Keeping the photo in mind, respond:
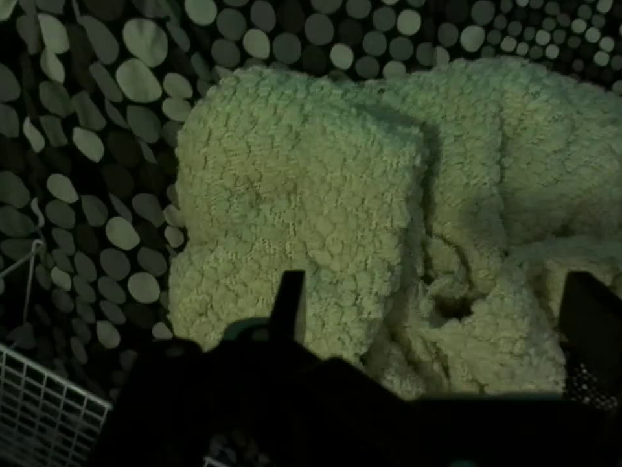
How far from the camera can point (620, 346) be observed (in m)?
0.122

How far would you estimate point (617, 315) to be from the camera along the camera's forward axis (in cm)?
12.3

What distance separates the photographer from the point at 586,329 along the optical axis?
138mm

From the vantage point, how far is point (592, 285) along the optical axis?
139 mm
